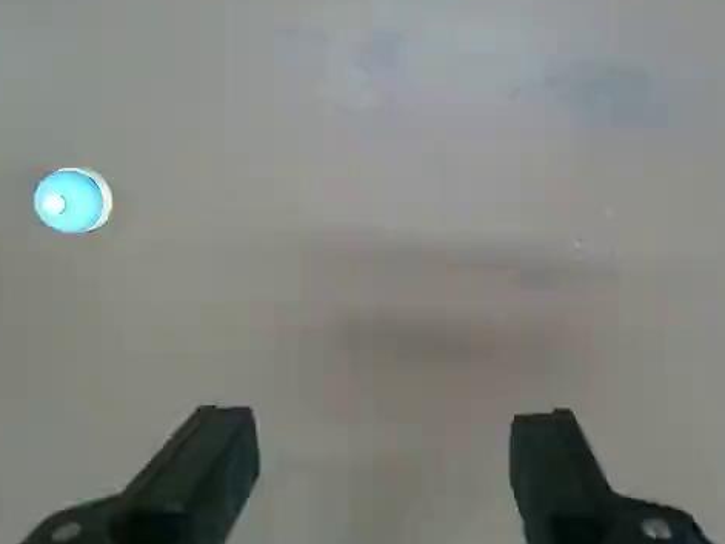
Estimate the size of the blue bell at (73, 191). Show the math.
Actual span ≈ 6.1 cm
Endpoints: (73, 168), (73, 233)
Apparent span = 233 − 168 = 65 px
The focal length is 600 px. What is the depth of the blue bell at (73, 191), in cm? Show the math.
Distance = focal length × actual span / apparent span = 600 × 6.1 / 65 = 56.3 cm
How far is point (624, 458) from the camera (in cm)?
62.6
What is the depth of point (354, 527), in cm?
64.4
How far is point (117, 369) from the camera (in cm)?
61.4
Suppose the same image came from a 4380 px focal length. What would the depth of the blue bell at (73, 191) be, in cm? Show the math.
Distance = focal length × actual span / apparent span = 4380 × 6.1 / 65 = 411.0 cm
